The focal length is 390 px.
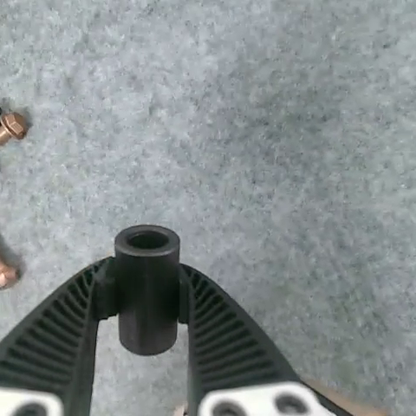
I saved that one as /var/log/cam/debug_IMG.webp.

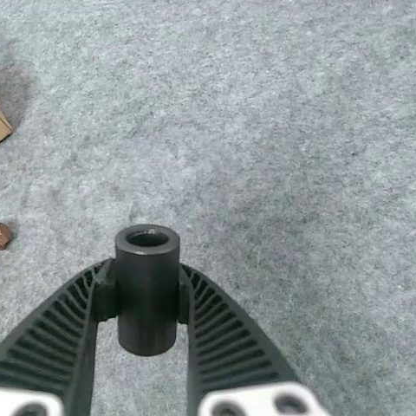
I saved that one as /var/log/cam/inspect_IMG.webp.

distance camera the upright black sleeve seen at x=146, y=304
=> 11.9 cm.
